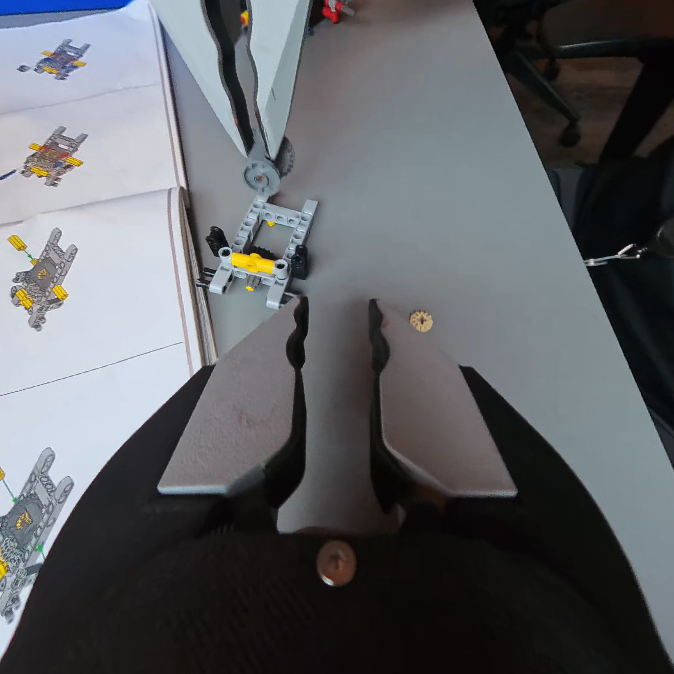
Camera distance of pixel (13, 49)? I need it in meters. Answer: 0.300 m
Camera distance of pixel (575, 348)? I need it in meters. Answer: 0.183 m
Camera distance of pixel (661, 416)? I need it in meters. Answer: 0.259 m
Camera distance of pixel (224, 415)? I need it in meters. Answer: 0.079 m
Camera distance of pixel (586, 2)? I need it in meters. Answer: 0.350 m
